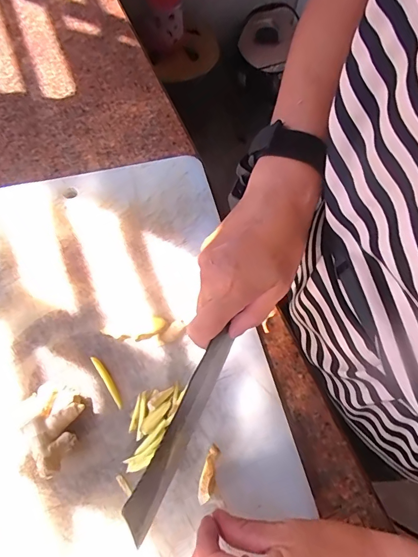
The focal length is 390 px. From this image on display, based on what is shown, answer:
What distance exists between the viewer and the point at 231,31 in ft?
4.563

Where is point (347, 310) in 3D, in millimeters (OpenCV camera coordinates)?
(103, 24, 289)

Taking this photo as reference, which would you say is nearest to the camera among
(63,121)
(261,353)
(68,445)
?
(68,445)

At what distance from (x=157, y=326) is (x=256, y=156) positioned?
175 millimetres

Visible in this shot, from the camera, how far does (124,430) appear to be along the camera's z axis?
0.330 meters

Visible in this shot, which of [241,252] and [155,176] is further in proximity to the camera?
[155,176]

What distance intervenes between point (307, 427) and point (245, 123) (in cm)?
155.2

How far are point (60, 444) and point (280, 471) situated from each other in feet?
0.586

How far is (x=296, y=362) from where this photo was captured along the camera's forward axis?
37.9 centimetres

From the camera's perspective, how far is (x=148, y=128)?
511mm

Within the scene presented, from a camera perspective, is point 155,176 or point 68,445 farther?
point 155,176

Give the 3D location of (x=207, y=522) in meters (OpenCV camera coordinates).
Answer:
(-0.001, 0.171, 0.273)

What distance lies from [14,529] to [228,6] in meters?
1.572

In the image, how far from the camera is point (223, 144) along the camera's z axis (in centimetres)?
166.0

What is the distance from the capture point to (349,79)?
0.819ft

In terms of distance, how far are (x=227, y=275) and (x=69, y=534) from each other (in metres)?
0.232

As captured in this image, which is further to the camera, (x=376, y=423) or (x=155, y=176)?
(x=155, y=176)

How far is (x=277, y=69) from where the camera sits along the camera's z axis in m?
1.436

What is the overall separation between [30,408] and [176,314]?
0.146 metres

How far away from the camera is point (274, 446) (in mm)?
330

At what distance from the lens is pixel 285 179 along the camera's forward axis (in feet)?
0.937

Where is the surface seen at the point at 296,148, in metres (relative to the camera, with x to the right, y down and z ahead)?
(0.064, -0.094, 0.286)

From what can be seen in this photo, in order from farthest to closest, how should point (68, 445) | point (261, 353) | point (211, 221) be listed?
point (211, 221), point (261, 353), point (68, 445)
